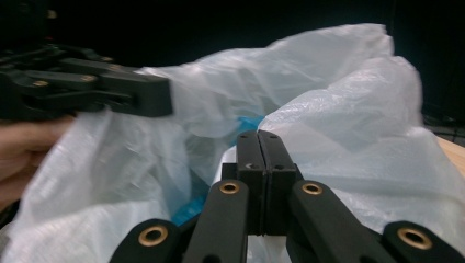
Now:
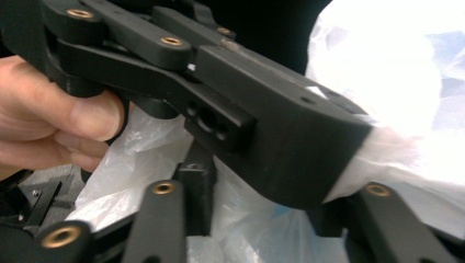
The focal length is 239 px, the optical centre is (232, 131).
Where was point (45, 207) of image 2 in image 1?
out of view
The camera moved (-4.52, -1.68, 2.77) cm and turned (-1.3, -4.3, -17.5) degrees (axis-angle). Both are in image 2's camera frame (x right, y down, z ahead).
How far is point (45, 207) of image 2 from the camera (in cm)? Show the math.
Same point in image 1: out of view, so can't triangulate
Depth by eye ≈ 131.9 cm
